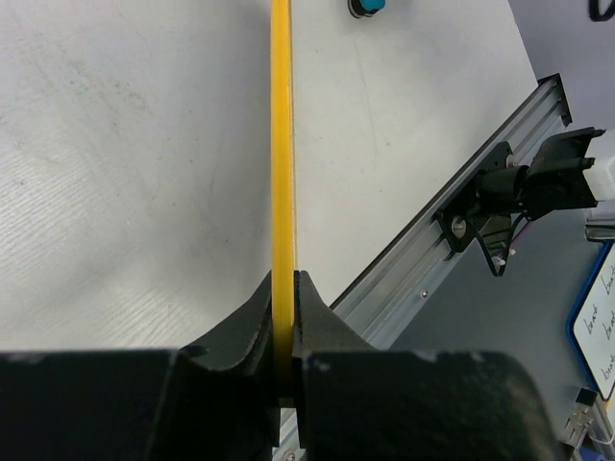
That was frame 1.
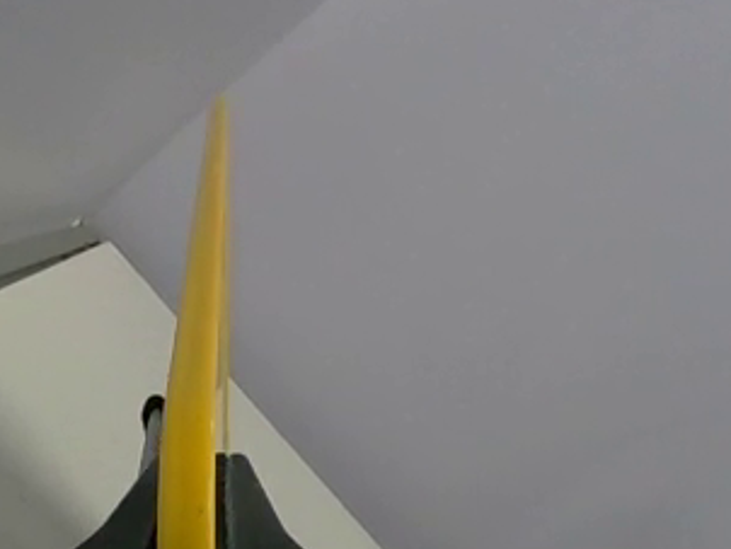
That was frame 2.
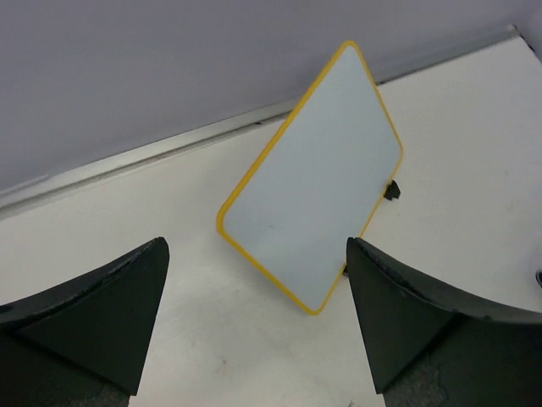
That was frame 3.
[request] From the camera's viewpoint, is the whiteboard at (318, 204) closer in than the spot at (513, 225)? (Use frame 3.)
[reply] yes
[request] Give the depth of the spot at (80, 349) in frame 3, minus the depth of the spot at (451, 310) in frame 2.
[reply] -31.9 inches
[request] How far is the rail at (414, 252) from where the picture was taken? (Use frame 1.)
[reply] 18.1 inches
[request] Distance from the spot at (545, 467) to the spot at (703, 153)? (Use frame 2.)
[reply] 12.3 inches
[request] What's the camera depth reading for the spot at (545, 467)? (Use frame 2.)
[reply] 36.1 inches
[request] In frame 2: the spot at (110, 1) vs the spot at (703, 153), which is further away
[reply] the spot at (703, 153)
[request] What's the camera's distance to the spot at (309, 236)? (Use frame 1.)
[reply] 14.9 inches
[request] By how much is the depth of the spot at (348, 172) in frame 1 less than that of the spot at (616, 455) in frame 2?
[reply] 20.1 inches
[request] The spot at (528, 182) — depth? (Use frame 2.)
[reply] 34.6 inches
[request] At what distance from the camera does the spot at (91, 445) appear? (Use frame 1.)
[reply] 1.2 inches
